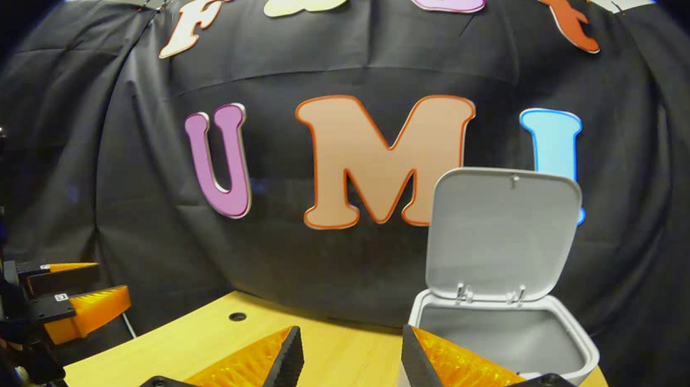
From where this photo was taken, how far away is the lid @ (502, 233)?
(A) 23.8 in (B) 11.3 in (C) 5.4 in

B

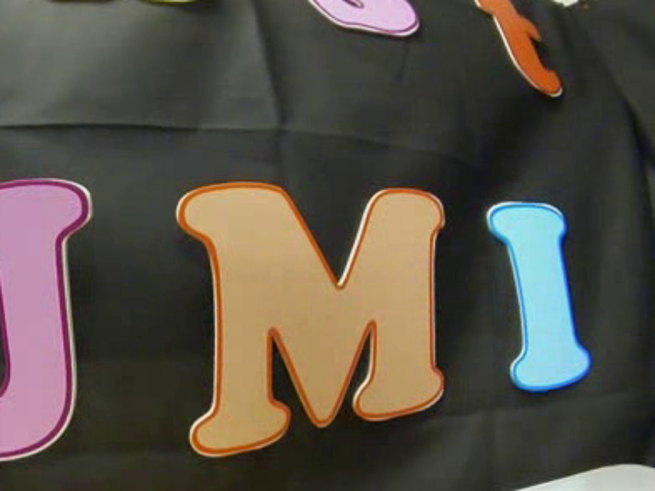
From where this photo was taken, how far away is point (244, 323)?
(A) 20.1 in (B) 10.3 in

A

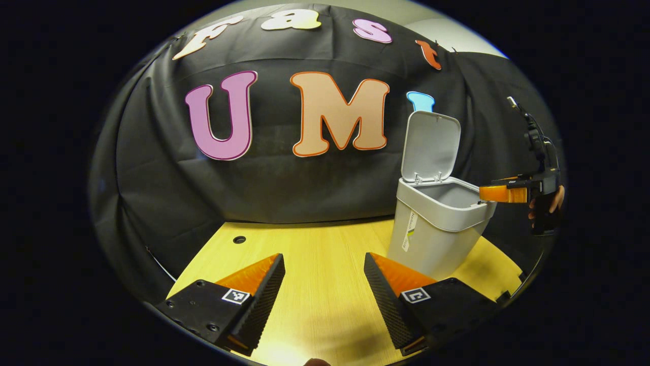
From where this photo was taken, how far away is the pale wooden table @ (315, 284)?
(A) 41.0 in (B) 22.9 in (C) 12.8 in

C

